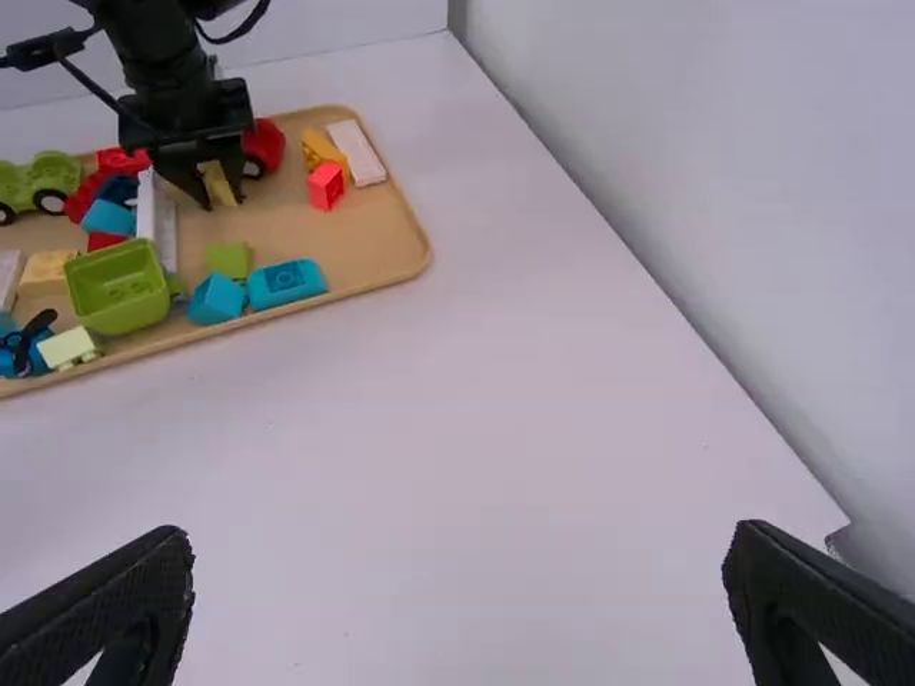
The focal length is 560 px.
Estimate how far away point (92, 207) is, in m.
0.476
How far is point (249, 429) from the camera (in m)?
0.406
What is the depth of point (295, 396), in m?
0.423
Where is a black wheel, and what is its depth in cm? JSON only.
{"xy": [49, 200], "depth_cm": 50.4}
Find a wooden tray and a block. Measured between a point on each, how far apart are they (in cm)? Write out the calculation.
Wooden tray: at (369, 243), depth ~ 51.4 cm
Block: at (288, 282), depth ~ 45.4 cm
Gap across the image ~ 7.1 cm
Depth gap = 51.4 - 45.4 = 6.0 cm
Total distance = sqrt(gap across the image**2 + depth gap**2) = sqrt(7.1**2 + 6.0**2) = 9.3 cm
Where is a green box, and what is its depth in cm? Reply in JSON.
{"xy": [119, 289], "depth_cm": 44.5}
